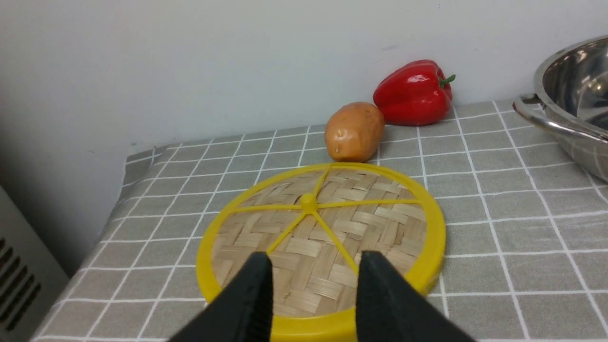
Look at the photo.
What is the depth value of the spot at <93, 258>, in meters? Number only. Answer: 0.437
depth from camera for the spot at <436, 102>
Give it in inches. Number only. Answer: 19.8
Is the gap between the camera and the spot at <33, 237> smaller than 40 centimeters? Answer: No
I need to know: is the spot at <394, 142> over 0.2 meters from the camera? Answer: Yes
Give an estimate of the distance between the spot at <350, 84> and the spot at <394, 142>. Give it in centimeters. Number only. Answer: 10.9
